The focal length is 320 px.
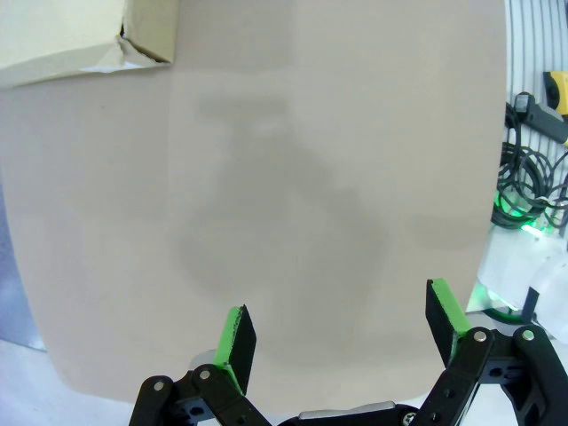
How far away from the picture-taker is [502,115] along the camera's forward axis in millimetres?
303

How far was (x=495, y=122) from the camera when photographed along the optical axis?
1.001ft

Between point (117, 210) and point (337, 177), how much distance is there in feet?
0.748

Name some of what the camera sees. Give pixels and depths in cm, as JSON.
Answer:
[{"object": "box", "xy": [146, 36], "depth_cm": 18.6}]

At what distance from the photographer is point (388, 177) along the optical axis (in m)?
0.316

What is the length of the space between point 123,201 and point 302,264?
0.198 m

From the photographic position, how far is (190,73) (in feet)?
0.885

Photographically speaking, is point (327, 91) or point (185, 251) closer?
point (327, 91)

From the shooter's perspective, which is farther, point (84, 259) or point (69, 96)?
point (84, 259)

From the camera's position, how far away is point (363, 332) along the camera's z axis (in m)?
0.374

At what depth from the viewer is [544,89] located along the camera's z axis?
16.71 inches

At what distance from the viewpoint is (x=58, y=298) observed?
0.330m

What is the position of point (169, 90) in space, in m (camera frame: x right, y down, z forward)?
(-0.108, -0.120, 0.273)

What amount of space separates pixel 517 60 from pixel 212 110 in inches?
20.50

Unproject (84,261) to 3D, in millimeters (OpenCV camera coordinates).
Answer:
(-230, 49, 318)

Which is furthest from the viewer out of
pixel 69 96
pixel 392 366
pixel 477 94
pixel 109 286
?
pixel 392 366

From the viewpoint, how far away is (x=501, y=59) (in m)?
0.282

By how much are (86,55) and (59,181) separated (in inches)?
7.40
